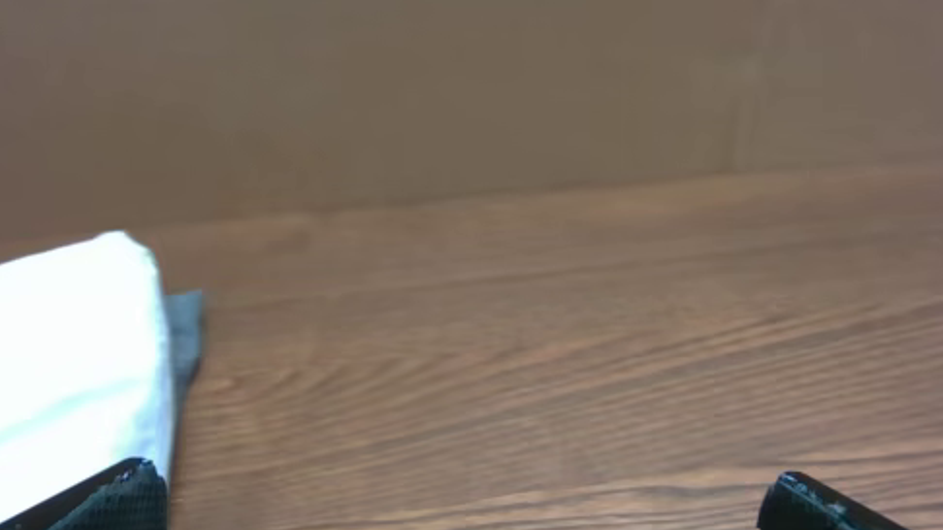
[request] Give me the side offset to the fabric located at 10,391, measured from the fingertips.
[reply] left by 216 millimeters
[request] Along the gripper's forward direction, how far do the fingertips have left to the fabric located at 10,391?
[reply] 169 millimeters
